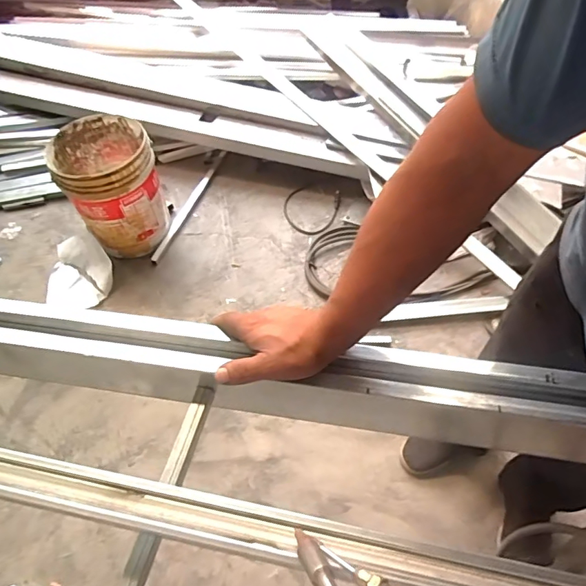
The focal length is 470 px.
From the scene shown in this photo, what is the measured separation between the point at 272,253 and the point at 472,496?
3.185 feet

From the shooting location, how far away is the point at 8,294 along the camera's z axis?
1.685 m

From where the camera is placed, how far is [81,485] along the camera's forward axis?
441mm

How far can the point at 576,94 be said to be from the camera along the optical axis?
0.858 ft

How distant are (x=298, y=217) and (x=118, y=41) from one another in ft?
4.652

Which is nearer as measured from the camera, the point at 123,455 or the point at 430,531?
the point at 430,531

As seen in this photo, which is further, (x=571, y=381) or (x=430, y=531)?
(x=430, y=531)

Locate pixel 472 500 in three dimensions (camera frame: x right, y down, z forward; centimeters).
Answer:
(44.5, 51.5, 117.4)

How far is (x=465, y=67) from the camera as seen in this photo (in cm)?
210.4

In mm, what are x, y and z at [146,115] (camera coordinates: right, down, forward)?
(-608, -737, 1969)

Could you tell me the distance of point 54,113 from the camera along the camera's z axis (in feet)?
7.059

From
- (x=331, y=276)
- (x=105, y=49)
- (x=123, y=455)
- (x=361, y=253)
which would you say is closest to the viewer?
(x=361, y=253)

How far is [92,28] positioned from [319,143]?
59.02 inches

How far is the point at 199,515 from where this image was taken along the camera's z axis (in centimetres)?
42.0

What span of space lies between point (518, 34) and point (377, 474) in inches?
44.74

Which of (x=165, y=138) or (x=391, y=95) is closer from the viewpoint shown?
(x=391, y=95)

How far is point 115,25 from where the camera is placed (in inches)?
97.11

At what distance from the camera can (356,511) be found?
3.824 ft

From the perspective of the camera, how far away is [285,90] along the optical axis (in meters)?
2.191

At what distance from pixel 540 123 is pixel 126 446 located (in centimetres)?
130.4

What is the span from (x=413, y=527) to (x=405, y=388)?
805 millimetres

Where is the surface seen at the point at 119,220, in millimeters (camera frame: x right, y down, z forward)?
(-574, -239, 1571)

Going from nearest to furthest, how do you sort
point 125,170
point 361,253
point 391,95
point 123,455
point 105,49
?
point 361,253 → point 123,455 → point 125,170 → point 391,95 → point 105,49
